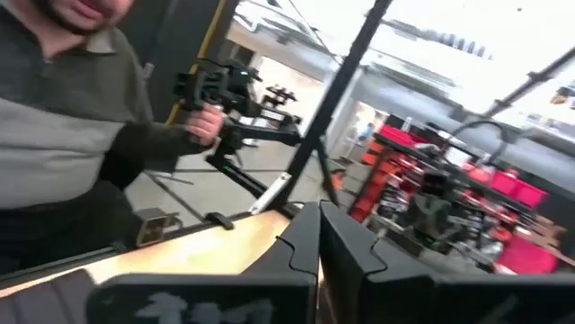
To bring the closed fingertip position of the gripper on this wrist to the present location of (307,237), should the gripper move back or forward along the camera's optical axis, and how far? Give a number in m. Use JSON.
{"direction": "back", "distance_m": 0.035}

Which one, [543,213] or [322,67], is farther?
[322,67]

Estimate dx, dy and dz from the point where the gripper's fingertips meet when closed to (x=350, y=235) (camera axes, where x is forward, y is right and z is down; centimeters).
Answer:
(-3.3, 0.5, 0.0)

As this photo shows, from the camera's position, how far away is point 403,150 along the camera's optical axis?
2080 millimetres

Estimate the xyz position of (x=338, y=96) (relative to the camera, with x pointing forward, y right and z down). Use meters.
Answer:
(0.708, 0.119, -0.161)

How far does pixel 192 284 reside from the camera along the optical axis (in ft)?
0.114

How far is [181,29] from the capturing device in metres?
1.950

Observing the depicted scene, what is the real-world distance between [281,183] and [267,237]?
0.545 feet

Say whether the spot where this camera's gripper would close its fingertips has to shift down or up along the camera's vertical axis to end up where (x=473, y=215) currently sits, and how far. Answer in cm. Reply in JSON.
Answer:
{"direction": "down", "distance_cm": 7.3}

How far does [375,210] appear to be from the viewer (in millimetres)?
2089

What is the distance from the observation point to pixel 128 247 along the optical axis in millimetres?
400

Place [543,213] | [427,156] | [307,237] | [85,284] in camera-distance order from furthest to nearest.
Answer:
[543,213], [427,156], [85,284], [307,237]

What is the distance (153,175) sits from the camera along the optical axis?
2.316 m

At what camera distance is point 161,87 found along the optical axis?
2068 millimetres

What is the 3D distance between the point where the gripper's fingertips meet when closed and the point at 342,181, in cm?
246.2

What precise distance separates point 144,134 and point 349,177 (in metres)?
1.886

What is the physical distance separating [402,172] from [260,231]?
1.665 metres

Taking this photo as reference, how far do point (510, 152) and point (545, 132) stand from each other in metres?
0.390

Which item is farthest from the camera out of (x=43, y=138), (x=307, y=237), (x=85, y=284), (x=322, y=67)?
(x=322, y=67)

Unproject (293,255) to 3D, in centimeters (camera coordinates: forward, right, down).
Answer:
(6.5, 0.1, 2.1)

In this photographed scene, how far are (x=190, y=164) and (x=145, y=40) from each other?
1.277 m

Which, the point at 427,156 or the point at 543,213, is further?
the point at 543,213

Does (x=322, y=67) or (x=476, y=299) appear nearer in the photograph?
(x=476, y=299)

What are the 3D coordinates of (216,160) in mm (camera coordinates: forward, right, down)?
(865, -216, -7)

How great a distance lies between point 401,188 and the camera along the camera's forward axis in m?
2.021

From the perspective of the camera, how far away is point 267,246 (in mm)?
584

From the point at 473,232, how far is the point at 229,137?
0.635 metres
